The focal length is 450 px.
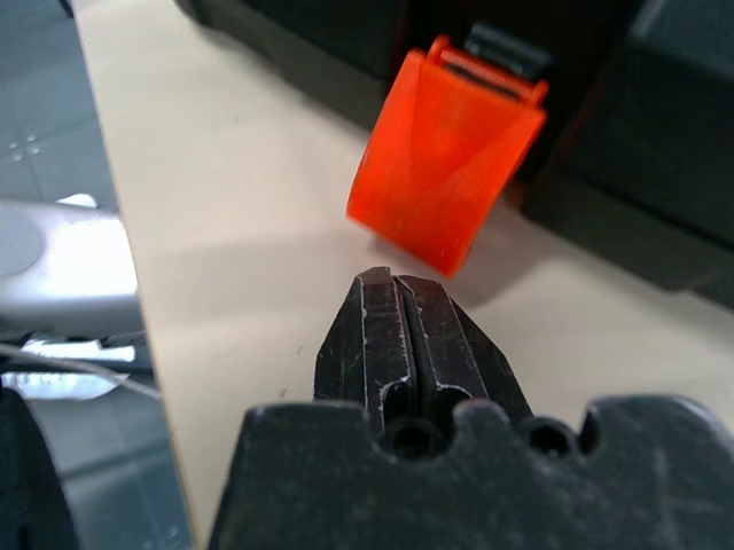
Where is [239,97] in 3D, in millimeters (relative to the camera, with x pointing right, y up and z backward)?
(-37, 52, -138)

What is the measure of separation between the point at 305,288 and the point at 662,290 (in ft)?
0.272

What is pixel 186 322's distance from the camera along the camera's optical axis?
0.361 ft

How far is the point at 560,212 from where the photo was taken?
103 mm

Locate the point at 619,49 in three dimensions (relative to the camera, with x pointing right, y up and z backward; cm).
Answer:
(4.0, 3.4, -7.2)

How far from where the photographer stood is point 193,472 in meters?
0.096

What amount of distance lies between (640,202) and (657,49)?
0.030m

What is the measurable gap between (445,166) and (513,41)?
2.7 cm

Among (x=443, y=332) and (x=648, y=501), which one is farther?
(x=443, y=332)

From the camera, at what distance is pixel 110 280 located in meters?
0.298

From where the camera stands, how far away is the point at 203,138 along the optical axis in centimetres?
13.2

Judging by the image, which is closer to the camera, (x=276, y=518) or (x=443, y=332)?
(x=276, y=518)

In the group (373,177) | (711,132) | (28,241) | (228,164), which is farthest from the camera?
(28,241)

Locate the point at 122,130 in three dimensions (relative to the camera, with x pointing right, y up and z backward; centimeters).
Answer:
(-7.1, 4.1, -13.5)

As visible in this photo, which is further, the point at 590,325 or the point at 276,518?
the point at 590,325

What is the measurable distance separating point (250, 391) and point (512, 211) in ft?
0.253

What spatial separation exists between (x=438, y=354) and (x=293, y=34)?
0.084 metres

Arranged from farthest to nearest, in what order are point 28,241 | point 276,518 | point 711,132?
point 28,241 → point 711,132 → point 276,518

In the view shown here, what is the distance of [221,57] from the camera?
14.5 cm

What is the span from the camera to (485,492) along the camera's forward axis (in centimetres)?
4.9

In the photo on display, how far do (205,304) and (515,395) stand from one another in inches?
2.99

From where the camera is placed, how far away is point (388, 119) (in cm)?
9.4

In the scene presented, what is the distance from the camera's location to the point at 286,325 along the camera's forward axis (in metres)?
0.108
